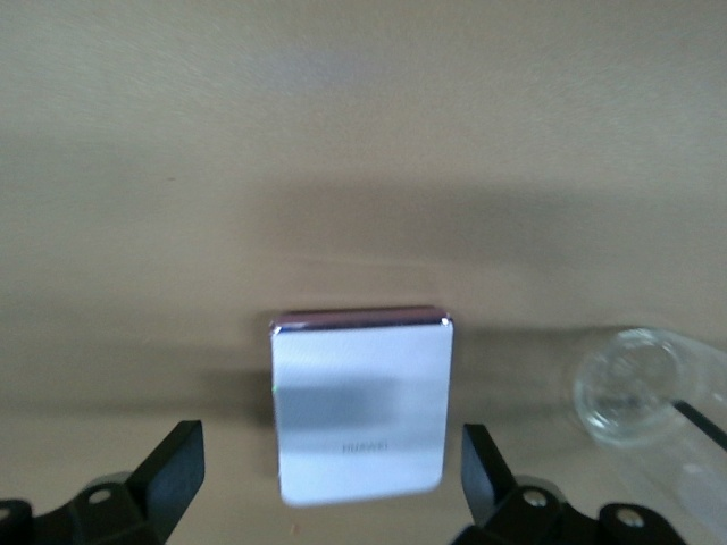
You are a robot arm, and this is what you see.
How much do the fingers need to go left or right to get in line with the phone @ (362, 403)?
Right by 10 mm
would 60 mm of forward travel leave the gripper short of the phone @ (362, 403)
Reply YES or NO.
NO
